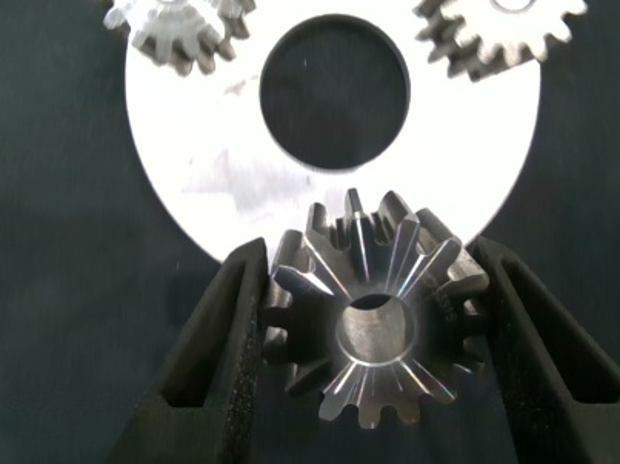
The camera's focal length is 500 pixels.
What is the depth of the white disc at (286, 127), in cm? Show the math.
Physical span: about 13.9 cm
Opposite edges: (135, 142), (536, 104)
Apparent span = sqrt((536 - 135)^2 + (142 - 104)^2) = 403 px
Distance = focal length * physical span / apparent span = 500 * 13.9 / 403 = 17.2 cm
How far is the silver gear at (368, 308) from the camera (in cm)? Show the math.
Physical span: about 4.5 cm
Opposite edges: (268, 295), (482, 324)
Apparent span = sqrt((482 - 268)^2 + (324 - 295)^2) = 216 px
Distance = focal length * physical span / apparent span = 500 * 4.5 / 216 = 10.4 cm
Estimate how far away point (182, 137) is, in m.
0.170
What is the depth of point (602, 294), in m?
0.194
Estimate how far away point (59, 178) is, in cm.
17.8
